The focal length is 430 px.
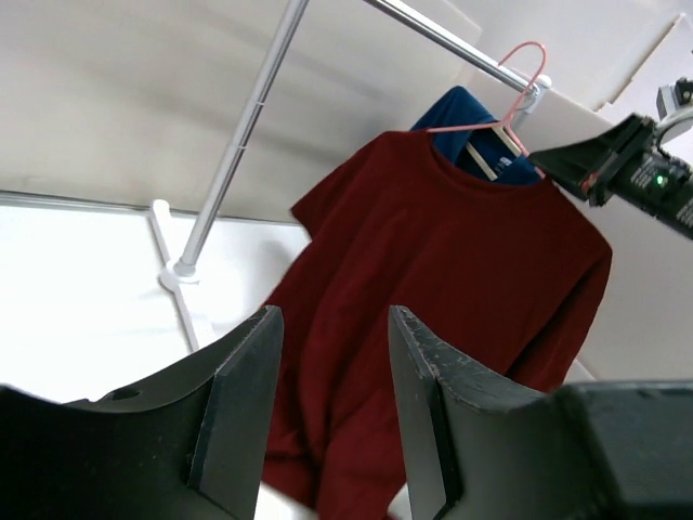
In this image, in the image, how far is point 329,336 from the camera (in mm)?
598

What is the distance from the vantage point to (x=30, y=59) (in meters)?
0.555

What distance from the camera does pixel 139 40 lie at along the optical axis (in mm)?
606

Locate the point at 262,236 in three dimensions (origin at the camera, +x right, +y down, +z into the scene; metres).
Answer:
(-0.181, -0.061, 0.884)

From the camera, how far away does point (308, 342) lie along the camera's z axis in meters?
0.598

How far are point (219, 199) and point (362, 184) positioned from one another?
223mm

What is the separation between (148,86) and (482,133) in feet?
1.899

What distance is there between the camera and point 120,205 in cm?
74.7

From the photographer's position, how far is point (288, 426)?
0.559 meters

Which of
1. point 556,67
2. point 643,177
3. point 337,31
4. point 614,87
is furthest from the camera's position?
point 614,87

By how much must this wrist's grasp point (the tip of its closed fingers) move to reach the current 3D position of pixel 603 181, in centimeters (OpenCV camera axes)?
(28.0, -10.8, 30.4)

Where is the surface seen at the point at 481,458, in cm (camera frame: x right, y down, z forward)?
(1.7, 2.5, 5.5)

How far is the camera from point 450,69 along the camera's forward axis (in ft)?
3.203

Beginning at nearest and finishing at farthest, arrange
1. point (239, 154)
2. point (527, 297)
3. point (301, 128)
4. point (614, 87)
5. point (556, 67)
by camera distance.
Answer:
1. point (527, 297)
2. point (239, 154)
3. point (301, 128)
4. point (556, 67)
5. point (614, 87)

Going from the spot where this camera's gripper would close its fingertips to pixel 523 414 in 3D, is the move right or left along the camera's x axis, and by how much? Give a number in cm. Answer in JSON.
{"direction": "right", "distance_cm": 2.3}

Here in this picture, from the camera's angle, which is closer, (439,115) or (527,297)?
(527,297)

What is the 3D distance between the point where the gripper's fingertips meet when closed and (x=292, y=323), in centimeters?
51.4

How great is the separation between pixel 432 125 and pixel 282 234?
1.286 feet

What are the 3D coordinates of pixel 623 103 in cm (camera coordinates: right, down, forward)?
(96.4, -57.3, 147.7)

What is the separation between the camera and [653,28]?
1.334 m

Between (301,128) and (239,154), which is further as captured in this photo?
(301,128)

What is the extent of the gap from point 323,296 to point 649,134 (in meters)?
0.448

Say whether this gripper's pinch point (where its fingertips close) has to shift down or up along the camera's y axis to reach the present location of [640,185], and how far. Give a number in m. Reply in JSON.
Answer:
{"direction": "up", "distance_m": 0.102}

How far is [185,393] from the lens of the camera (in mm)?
71

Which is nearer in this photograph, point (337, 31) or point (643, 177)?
point (643, 177)

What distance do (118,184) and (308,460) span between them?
0.560 meters

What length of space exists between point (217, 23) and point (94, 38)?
17.3cm
